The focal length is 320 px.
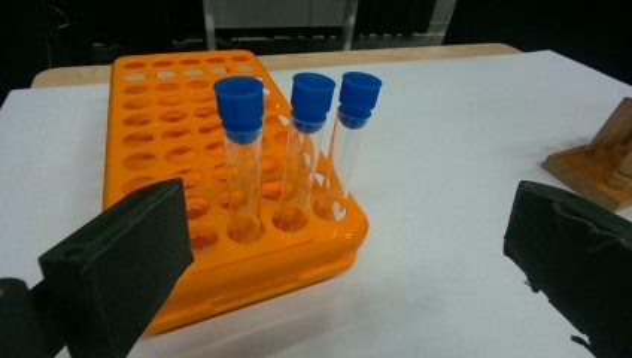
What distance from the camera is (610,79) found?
1.701ft

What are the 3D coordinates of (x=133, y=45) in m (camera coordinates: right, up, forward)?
(-0.899, 0.660, 1.581)

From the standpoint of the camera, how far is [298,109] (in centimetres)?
12.4

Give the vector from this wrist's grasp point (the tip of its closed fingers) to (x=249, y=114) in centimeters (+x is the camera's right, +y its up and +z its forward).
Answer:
(-3.1, 2.9, -0.7)

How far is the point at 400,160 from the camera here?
0.970 ft

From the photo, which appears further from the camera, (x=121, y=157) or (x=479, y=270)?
(x=479, y=270)

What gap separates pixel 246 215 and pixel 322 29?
7.560ft

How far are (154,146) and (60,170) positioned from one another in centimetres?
10.2

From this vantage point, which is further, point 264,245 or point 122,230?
point 264,245

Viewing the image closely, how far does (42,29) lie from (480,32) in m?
1.589

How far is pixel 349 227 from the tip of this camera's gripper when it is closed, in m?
0.057

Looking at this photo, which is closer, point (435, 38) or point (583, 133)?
point (583, 133)

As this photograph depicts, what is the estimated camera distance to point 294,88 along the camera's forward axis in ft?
0.397

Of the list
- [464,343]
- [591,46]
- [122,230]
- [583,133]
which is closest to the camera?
[122,230]

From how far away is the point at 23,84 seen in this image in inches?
42.85

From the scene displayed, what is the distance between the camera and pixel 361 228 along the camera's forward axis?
0.553ft

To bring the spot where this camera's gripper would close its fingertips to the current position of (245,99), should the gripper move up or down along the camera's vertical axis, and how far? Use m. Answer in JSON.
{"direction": "up", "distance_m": 0.033}

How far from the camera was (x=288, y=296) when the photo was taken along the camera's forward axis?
0.609 feet

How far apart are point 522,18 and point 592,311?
138.5cm

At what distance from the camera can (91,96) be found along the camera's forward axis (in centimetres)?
32.0

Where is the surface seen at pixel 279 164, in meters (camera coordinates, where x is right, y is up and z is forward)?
(-0.022, 0.009, 0.199)

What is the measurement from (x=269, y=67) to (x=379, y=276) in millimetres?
346

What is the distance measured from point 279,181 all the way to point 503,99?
0.366 meters

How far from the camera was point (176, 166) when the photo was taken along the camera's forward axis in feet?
0.614

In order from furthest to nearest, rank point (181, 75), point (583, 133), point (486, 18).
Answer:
point (486, 18), point (583, 133), point (181, 75)

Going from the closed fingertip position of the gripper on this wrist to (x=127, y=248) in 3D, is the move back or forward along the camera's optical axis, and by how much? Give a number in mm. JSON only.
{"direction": "back", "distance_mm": 52}

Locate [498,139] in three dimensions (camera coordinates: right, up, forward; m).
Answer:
(0.193, 0.043, 0.341)
